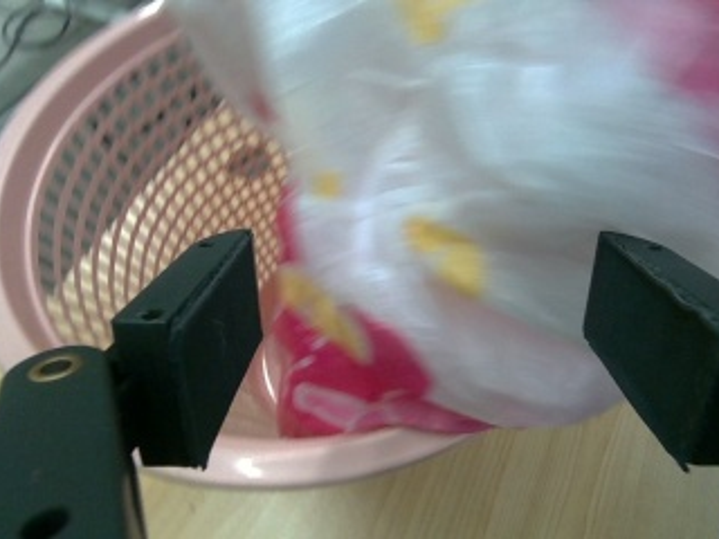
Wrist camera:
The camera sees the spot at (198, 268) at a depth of 3.6 inches.
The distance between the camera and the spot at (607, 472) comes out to 14.2 inches.
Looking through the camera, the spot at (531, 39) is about 4.6 inches away.
